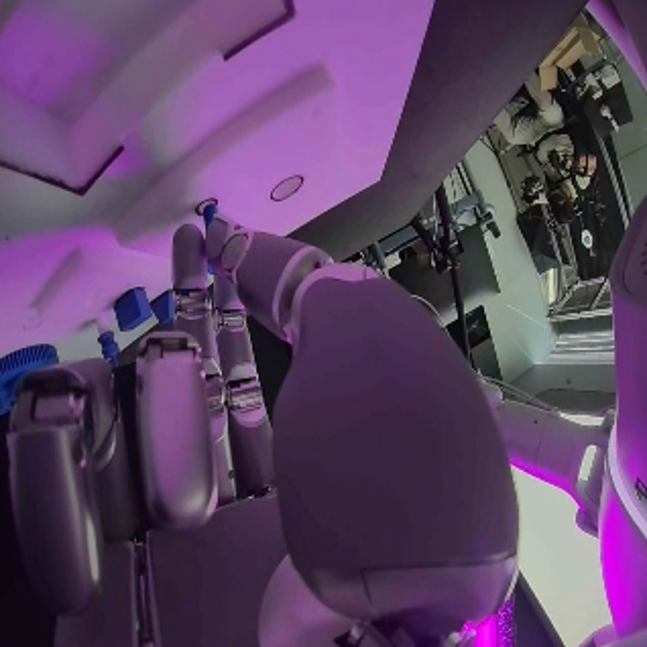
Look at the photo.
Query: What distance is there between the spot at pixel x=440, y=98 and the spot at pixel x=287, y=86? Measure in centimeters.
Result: about 13.9 centimeters
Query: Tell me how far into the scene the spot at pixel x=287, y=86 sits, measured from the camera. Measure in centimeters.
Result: about 9.0 centimeters
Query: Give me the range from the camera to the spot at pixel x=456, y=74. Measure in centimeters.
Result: about 14.5 centimeters
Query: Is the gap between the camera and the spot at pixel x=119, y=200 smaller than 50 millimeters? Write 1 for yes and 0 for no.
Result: 0
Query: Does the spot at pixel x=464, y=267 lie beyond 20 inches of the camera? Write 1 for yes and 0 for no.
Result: 1
